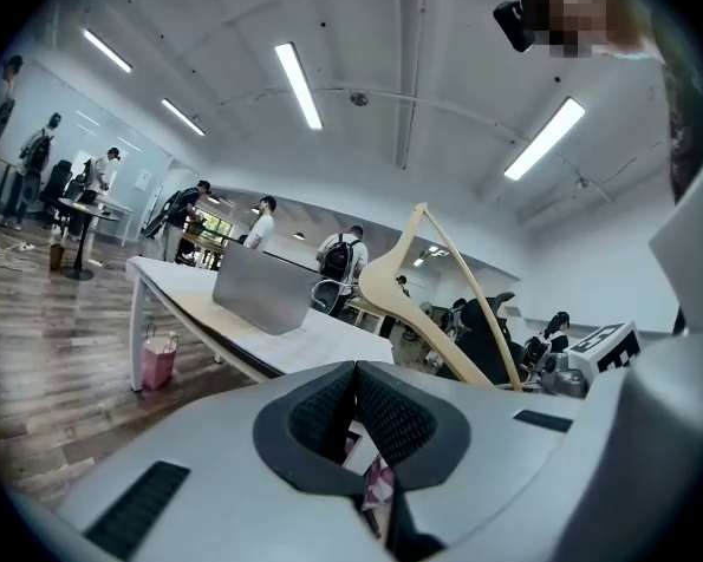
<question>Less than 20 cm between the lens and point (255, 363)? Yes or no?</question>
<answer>No</answer>
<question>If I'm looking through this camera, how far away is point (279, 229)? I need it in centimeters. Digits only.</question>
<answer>593.1</answer>
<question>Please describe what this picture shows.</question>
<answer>The picture shows a wide-angle view from a gripper in a large indoor workspace, with a clothes hanger near the gripper, a white table, and several people in the background.</answer>
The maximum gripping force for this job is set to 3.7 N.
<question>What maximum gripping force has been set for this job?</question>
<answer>The maximum gripping force is set to 3.7 N.</answer>
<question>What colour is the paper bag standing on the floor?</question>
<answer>The bag on the floor is pink.</answer>
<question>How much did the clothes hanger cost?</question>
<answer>The price of the hanger cannot be determined from the photo.</answer>
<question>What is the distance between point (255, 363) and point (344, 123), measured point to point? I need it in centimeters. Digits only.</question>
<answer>421.2</answer>
